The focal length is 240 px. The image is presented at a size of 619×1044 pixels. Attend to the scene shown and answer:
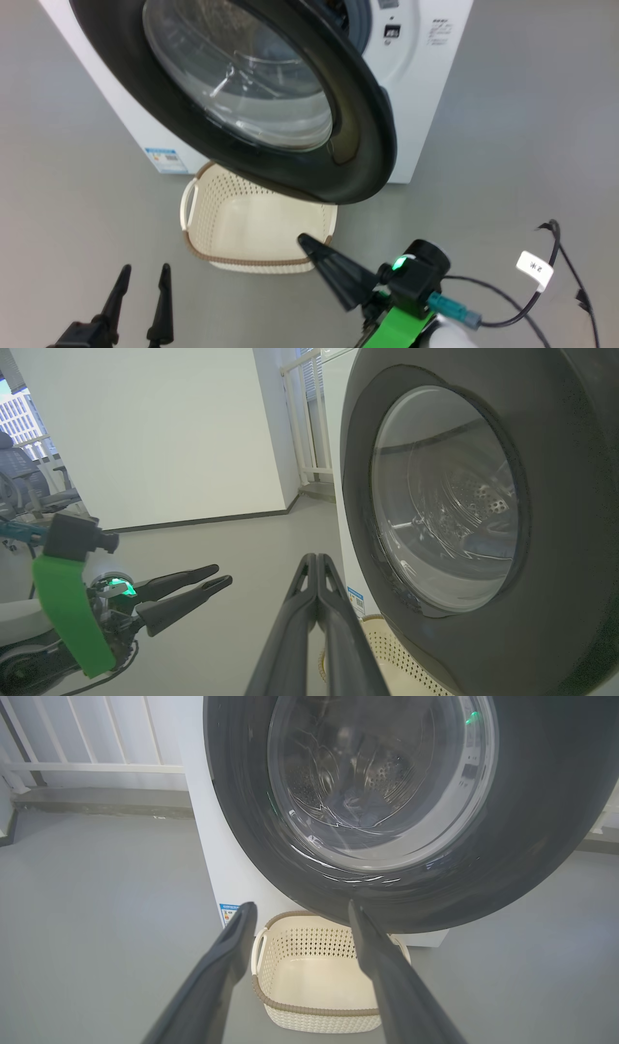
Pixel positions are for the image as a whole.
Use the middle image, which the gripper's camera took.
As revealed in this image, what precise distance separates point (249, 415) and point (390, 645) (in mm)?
1374

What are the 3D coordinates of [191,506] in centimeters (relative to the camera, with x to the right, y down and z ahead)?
(-84.4, -9.8, 170.9)

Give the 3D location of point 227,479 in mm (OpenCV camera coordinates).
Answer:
(-545, -275, 1609)

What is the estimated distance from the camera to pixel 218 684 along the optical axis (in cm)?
58.8

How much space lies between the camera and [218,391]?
54.68 inches

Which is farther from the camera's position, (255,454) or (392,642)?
(255,454)

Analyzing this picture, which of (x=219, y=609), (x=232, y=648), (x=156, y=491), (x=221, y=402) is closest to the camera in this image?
(x=232, y=648)

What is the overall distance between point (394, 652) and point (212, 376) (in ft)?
5.208

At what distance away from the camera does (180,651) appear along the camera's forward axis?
27.61 inches

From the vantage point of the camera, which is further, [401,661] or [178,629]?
[178,629]

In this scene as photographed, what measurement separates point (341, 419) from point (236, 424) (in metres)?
1.180

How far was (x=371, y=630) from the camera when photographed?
0.582 m

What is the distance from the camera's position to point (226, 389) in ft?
4.527

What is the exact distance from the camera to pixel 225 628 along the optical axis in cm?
76.0

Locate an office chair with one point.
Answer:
(24, 483)

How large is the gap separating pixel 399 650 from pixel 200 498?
1.549 metres

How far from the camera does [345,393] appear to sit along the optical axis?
1.440ft

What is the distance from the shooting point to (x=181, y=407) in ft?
4.738

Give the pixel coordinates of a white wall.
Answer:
[144, 435]
